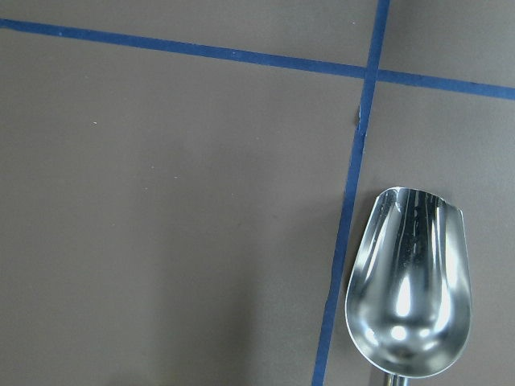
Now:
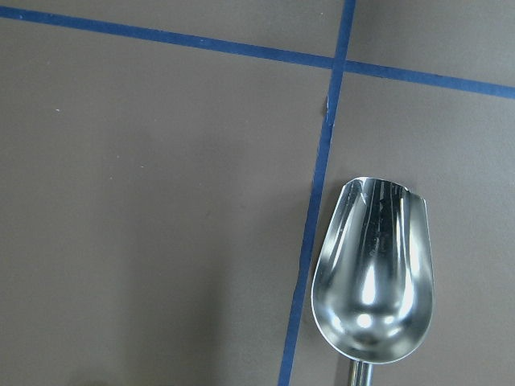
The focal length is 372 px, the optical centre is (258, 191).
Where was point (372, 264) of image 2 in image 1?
[406, 275]
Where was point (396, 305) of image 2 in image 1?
[432, 318]
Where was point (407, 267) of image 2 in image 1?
[443, 279]
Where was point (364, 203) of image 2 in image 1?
[398, 212]
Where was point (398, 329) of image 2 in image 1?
[434, 342]
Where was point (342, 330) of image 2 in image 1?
[376, 343]
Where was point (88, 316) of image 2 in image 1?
[124, 323]
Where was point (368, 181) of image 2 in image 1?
[402, 191]
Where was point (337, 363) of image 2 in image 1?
[370, 375]
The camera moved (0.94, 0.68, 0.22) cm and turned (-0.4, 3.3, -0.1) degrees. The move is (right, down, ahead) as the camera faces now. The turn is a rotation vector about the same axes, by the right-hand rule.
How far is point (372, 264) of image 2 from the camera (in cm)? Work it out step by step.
Match in image 1: (406, 275)
Lens distortion: small
Without the rotation = (406, 275) rotated by (0.4, -3.3, 0.1) degrees = (381, 271)
Disparity in x = 381 − 372 = 9 px, too small to triangulate
Depth ≈ 31.3 cm
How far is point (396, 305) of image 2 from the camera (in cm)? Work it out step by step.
Match in image 1: (432, 318)
Lens distortion: small
Without the rotation = (432, 318) rotated by (0.4, -3.3, 0.1) degrees = (406, 312)
Disparity in x = 406 − 396 = 10 px
Pixels from centre = 406 − 258 = 148 px
Depth = (focal length × move right − pixels from centre × move ahead) / disparity = (372 × 0.94 − 148 × 0.22) / 10 = (349.68 − 32.56) / 10 = 317.12 / 10 = 31.7 cm
